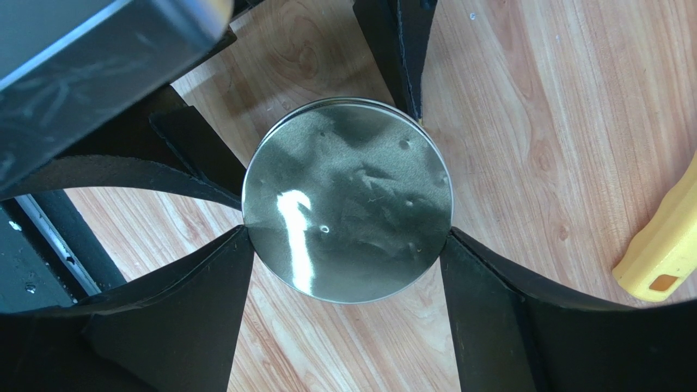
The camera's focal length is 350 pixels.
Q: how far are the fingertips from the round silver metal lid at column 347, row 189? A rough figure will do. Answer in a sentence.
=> Measured at the fingertips, my distance to the round silver metal lid at column 347, row 189 is 3 cm.
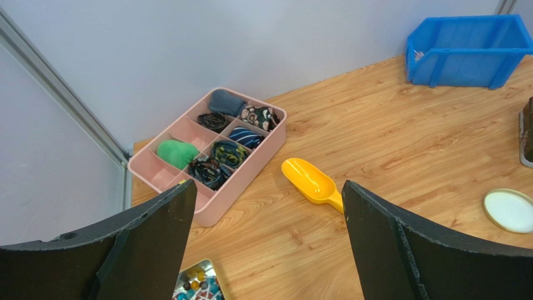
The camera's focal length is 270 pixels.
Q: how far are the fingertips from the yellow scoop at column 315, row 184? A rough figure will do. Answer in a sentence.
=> Measured at the fingertips, my distance to the yellow scoop at column 315, row 184 is 39 cm.
